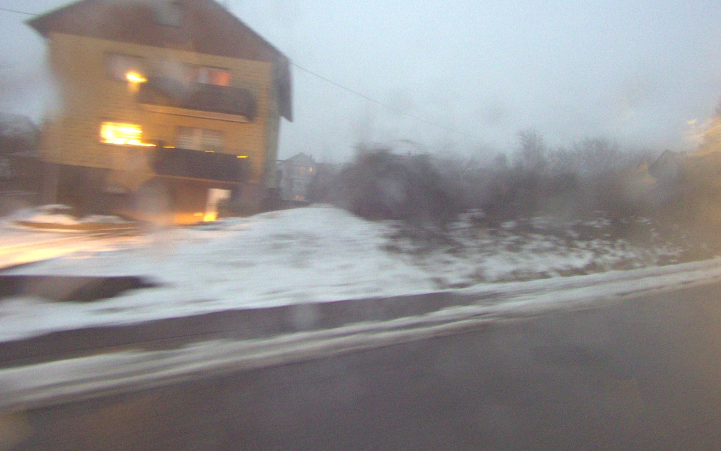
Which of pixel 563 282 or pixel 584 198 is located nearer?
pixel 563 282

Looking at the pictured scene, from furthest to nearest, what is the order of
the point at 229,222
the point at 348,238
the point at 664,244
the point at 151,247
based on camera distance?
the point at 664,244 > the point at 229,222 > the point at 348,238 > the point at 151,247

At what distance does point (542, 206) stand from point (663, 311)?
628cm

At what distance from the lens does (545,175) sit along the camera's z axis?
1439 centimetres

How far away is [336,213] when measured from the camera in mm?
10218

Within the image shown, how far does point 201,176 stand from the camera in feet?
61.4

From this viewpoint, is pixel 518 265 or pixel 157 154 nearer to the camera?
pixel 518 265

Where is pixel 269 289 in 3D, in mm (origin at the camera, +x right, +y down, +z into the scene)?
(-1521, 1018, 6863)

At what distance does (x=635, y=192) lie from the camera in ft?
60.2

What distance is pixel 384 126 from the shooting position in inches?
433

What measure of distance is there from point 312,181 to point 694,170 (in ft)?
70.5

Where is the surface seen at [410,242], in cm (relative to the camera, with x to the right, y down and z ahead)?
(111, 37, 939)

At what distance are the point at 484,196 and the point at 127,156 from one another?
561 inches

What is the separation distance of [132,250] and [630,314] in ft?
27.4

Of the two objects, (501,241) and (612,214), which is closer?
(501,241)

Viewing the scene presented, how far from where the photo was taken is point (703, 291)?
9556 mm

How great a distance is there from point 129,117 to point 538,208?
56.8 feet

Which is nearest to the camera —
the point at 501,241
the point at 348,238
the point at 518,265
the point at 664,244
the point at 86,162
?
the point at 348,238

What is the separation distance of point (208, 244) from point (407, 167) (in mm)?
5420

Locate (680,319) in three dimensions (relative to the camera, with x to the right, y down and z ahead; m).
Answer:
(5.11, 1.45, 6.81)

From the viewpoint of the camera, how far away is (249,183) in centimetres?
1689

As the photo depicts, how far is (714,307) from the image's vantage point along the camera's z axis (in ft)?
25.7

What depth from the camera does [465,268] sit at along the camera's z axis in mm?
9481
